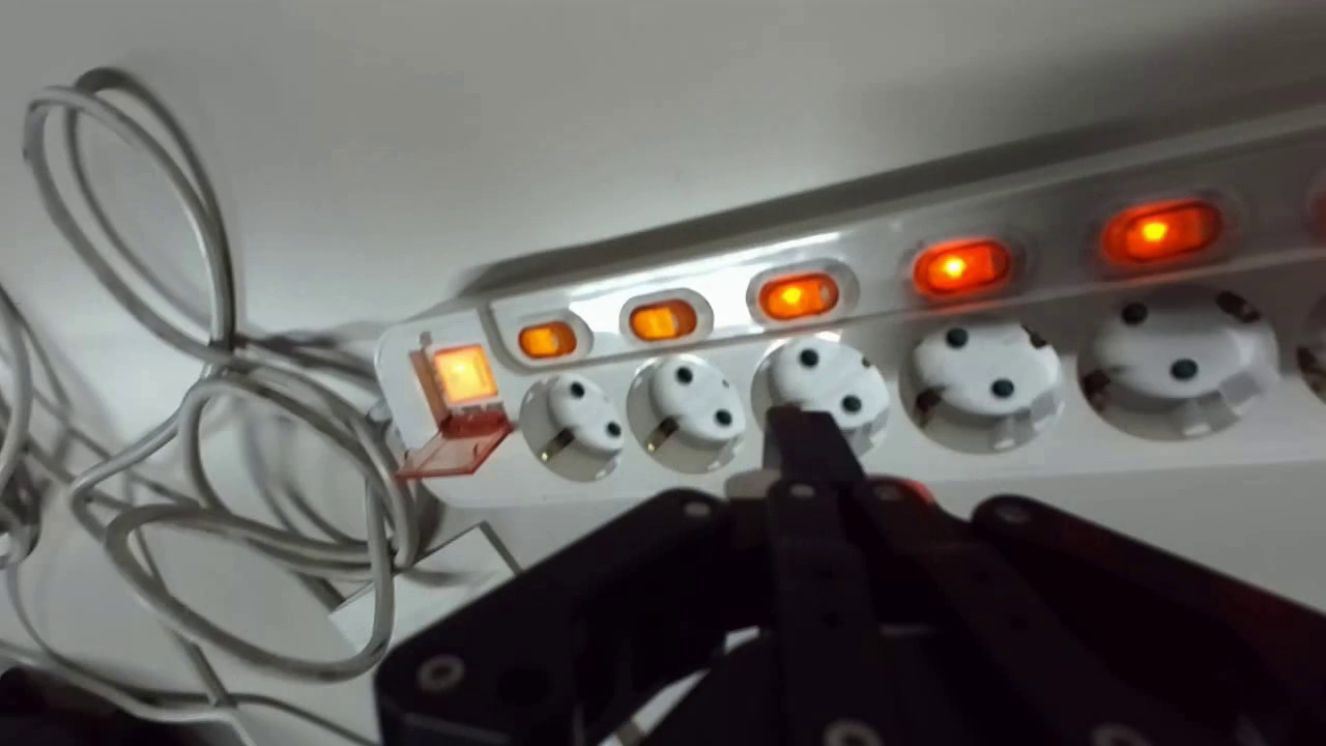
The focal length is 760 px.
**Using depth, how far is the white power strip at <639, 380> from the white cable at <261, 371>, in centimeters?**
19.6 centimetres

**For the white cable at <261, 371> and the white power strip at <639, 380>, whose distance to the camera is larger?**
the white cable

